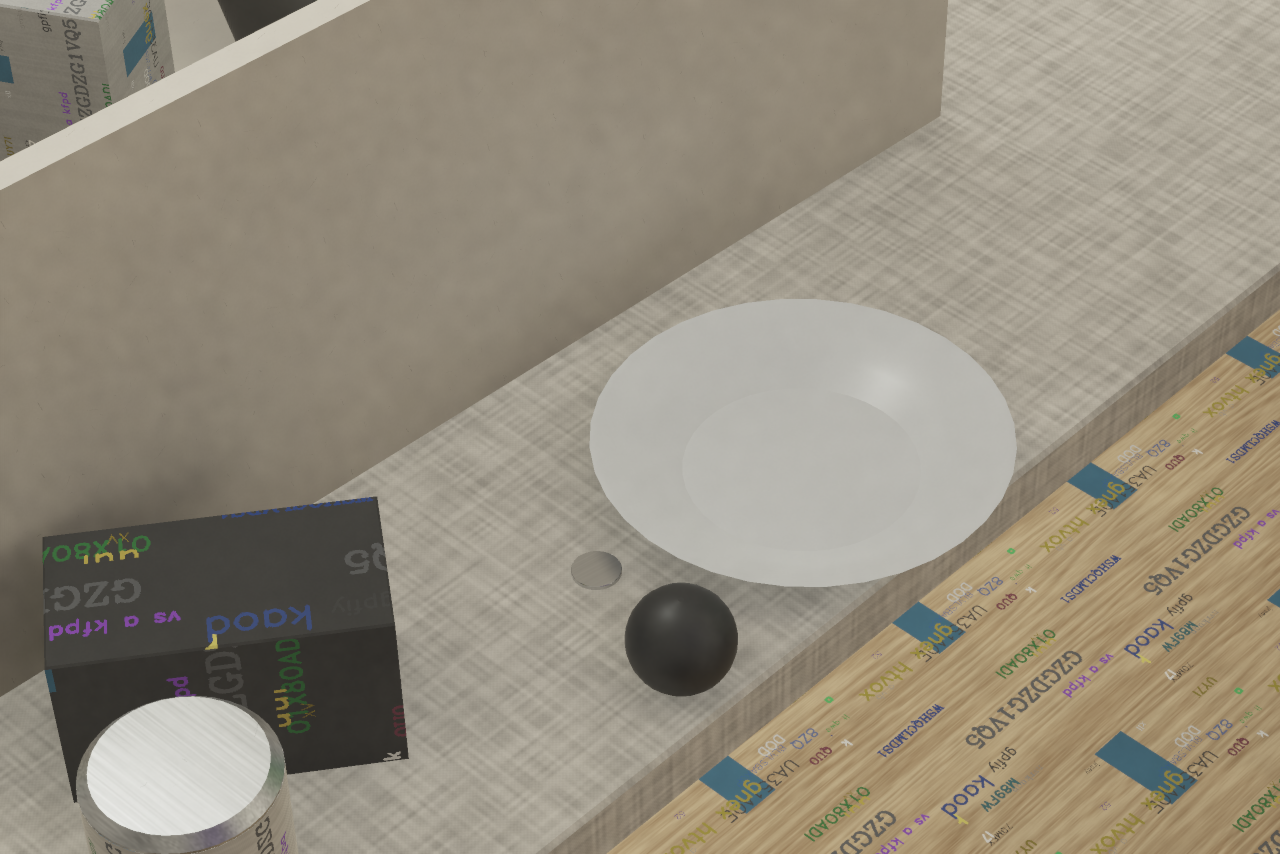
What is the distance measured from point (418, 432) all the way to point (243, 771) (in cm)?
31.4

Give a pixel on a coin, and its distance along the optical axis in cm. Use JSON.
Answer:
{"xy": [596, 570], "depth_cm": 115.4}

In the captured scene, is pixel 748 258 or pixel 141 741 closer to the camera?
pixel 141 741

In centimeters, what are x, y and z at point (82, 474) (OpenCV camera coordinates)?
(-20.7, 1.8, 108.2)

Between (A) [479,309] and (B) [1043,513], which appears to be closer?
(A) [479,309]

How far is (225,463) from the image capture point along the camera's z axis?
1.137 meters

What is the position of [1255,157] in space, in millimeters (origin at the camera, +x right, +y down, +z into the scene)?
(285, -125, 1350)

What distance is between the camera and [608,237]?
124.0cm

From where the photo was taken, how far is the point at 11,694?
1.112 metres

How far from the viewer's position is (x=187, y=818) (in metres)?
0.907

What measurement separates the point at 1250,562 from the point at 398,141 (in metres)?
1.355

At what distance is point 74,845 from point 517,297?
30.2cm

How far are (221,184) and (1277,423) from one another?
154.7 centimetres

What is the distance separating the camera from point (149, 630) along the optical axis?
103.5 cm

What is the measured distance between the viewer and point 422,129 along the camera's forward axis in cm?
112.1

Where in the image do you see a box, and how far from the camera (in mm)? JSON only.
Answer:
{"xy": [231, 628], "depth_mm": 1035}

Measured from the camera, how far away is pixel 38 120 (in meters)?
1.139

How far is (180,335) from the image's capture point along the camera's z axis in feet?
3.552

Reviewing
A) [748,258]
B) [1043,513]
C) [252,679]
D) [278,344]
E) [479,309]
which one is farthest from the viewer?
[1043,513]
